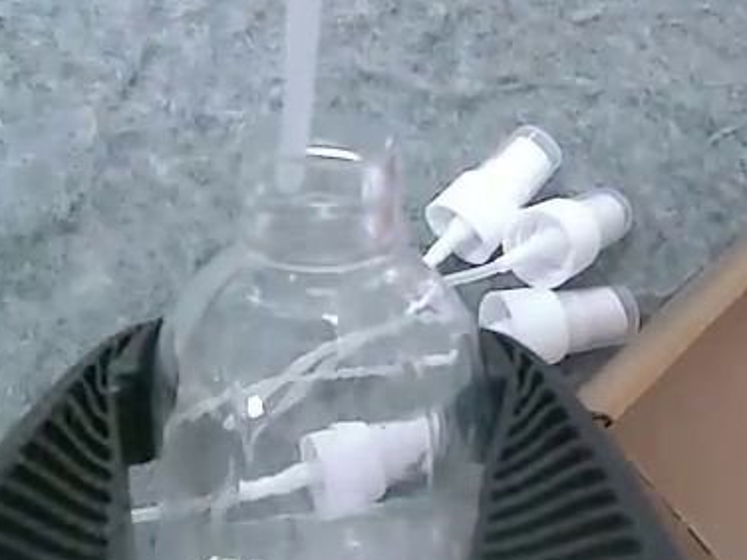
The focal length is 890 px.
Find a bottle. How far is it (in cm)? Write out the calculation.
Pixel: (318, 475)
Edge pixels: (166, 403), (480, 413)
Size in pixels = √((480 − 166)² + (413 − 403)²) = 314 px
Real size ≈ 4.2 cm
Distance from the camera = focal length × real size ÷ size in pixels = 890 × 4.2 ÷ 314 = 11.9 cm
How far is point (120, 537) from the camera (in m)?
0.094
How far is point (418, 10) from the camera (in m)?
0.298
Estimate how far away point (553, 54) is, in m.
0.301
